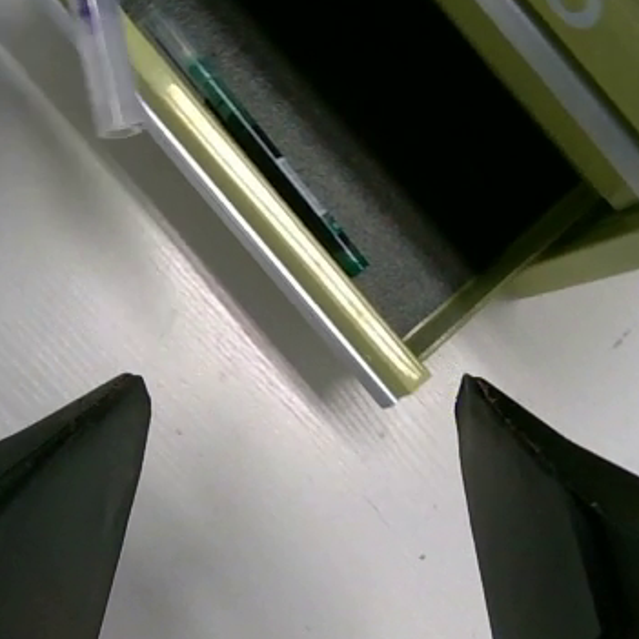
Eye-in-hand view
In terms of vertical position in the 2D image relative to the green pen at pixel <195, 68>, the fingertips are further down.
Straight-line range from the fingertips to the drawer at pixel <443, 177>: 19 cm.
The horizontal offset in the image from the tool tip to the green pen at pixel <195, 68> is 5 cm left.
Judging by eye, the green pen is 30 cm from the camera.
